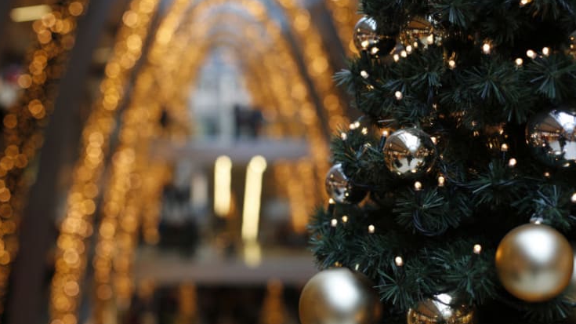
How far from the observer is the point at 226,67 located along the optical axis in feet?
83.1

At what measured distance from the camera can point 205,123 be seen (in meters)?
17.8

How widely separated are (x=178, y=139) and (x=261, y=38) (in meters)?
4.87

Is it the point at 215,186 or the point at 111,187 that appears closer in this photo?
the point at 111,187

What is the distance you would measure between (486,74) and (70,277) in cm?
613

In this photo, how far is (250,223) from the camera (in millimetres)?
18448

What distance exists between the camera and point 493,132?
6.36 ft

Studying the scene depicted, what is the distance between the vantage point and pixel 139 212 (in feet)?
40.8

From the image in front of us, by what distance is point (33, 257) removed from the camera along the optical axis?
637 centimetres

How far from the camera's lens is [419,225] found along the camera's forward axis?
74.8 inches

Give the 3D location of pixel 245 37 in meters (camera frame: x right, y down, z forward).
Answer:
(-1.16, -3.43, 18.86)

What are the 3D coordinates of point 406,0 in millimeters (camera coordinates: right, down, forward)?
(345, -471, 2002)

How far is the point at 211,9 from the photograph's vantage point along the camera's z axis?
16.1 meters

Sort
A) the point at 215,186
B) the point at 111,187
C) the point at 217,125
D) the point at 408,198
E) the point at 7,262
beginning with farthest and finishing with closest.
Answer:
1. the point at 215,186
2. the point at 217,125
3. the point at 111,187
4. the point at 7,262
5. the point at 408,198

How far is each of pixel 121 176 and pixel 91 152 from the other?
197 cm

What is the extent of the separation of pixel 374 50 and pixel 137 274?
361 inches

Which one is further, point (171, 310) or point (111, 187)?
point (171, 310)

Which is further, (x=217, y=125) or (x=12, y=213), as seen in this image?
(x=217, y=125)

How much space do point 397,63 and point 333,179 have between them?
423mm

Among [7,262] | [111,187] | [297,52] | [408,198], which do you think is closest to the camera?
[408,198]

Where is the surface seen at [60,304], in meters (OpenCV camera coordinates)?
(-2.28, 1.43, 6.87)

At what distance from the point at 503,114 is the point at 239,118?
1226 cm

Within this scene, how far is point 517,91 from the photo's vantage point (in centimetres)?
175
